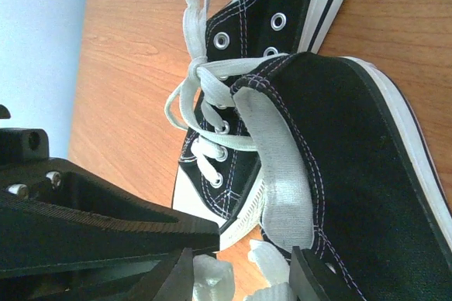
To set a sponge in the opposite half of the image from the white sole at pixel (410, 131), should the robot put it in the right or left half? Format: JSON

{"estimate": "left"}

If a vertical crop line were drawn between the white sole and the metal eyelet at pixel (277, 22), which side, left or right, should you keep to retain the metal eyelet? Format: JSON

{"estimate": "left"}

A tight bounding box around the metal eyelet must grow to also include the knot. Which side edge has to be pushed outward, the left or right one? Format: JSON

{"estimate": "left"}

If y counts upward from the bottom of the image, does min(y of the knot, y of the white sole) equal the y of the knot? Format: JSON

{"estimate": "no"}

